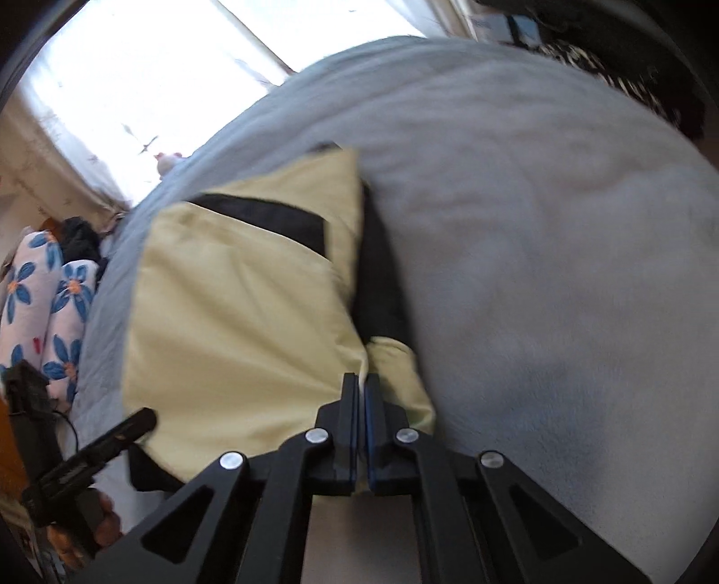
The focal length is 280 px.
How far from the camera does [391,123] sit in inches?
11.47

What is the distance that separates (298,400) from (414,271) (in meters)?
0.110

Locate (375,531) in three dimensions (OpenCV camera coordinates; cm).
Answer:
(0.8, 11.6, 11.0)

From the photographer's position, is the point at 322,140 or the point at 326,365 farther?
the point at 322,140

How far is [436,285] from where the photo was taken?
0.168 metres

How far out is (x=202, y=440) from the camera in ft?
0.434

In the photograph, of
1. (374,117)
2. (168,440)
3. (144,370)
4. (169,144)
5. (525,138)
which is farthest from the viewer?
(169,144)

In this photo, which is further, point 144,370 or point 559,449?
point 144,370

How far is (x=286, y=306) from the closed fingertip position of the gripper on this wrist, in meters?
0.056

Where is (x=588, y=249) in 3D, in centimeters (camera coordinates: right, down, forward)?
(14.5, -3.8, 12.8)

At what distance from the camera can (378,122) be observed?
1.004ft

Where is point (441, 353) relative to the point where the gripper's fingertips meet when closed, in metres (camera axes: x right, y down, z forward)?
(0.043, -0.012, 0.016)

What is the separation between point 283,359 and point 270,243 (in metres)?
0.075

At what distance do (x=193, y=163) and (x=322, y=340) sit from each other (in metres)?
0.878

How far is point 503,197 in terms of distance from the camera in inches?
6.89

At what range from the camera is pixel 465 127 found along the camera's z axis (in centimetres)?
23.3

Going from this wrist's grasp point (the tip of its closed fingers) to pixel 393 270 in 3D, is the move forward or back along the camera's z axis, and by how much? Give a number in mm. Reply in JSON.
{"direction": "forward", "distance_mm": 44}

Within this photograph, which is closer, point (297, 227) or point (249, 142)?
point (297, 227)

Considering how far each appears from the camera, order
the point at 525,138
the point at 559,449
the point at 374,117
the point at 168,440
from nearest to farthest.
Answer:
the point at 559,449
the point at 168,440
the point at 525,138
the point at 374,117

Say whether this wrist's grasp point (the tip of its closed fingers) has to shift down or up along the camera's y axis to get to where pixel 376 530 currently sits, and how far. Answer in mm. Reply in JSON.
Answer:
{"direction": "down", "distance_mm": 80}

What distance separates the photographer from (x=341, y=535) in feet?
0.372

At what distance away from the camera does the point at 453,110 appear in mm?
259

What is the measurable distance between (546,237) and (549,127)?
163 millimetres

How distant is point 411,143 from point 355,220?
0.528 feet

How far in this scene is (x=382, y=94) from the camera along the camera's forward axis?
0.354m

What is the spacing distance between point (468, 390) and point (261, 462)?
4.13 inches

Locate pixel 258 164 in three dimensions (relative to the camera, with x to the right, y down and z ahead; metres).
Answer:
(-0.171, -0.244, 0.394)
